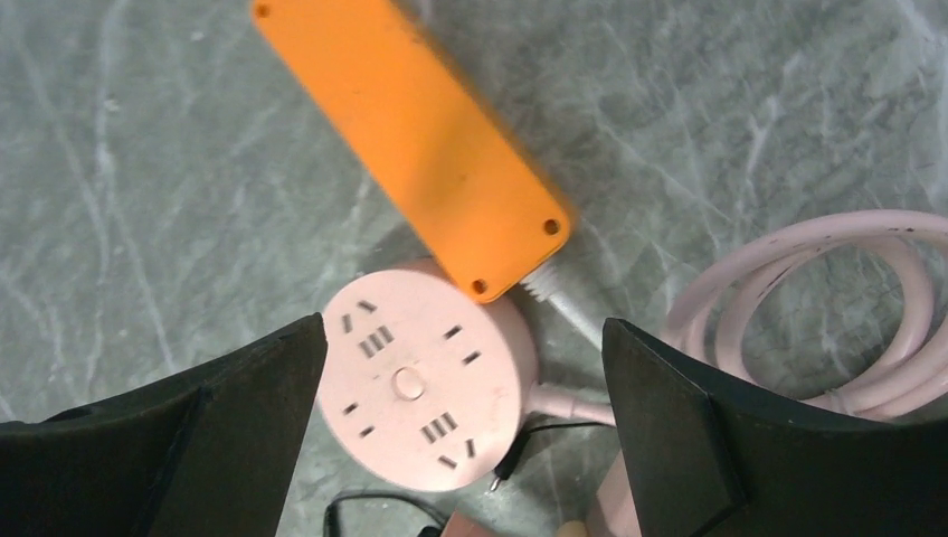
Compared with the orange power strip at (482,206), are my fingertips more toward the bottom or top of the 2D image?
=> The fingertips are nearer the bottom of the 2D image than the orange power strip at (482,206).
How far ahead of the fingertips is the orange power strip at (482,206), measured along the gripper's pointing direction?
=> Approx. 2.0 inches.
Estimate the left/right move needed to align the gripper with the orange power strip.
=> 0.2 inches right, approximately.
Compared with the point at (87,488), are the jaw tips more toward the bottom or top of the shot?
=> The jaw tips are nearer the top of the shot than the point at (87,488).
